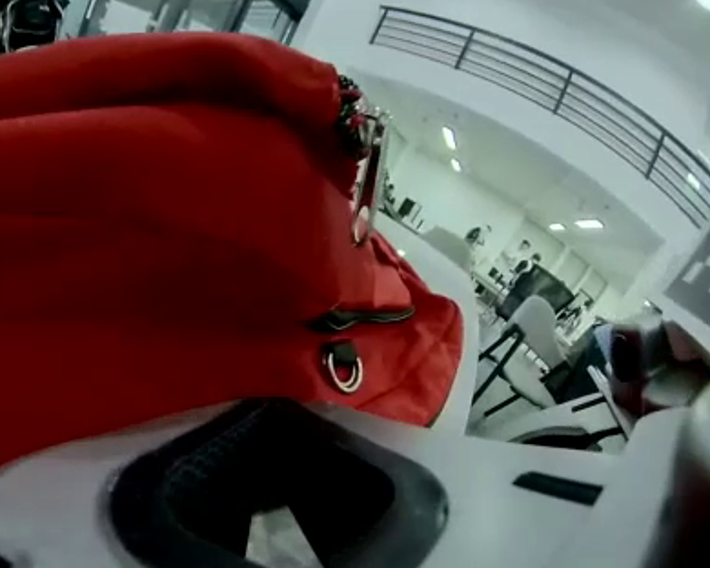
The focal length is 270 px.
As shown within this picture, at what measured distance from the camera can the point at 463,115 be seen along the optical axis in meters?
3.895

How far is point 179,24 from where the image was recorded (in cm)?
178.0

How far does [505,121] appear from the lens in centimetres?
345.1

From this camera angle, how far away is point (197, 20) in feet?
6.263

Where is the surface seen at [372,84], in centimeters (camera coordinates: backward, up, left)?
(-435.0, 349.6, -50.6)

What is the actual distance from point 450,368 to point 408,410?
69mm

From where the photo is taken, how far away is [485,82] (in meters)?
3.419

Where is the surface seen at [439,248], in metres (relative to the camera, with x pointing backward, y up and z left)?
(-1.587, 0.193, -0.477)

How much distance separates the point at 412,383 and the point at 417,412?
0.022 metres

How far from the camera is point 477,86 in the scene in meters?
3.463

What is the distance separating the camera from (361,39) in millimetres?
3714

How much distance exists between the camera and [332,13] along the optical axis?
9.680 feet

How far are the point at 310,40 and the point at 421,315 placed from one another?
4.345 m

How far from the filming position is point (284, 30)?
9.616ft

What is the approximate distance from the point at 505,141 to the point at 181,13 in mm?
4652

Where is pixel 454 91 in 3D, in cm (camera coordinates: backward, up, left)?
(-357.6, 268.1, -158.8)
